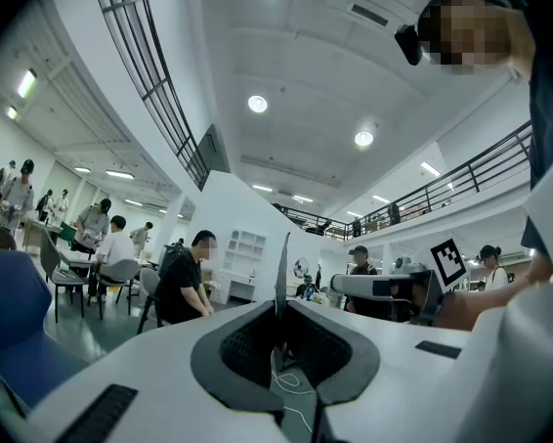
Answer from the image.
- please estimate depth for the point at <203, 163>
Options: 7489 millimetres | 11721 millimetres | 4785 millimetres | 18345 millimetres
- 4785 millimetres
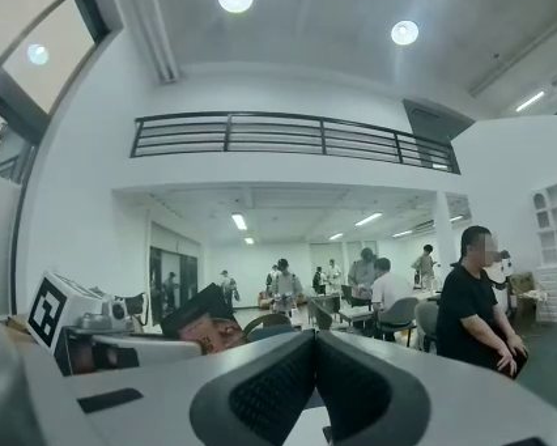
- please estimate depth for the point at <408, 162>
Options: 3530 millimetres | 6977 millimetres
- 3530 millimetres
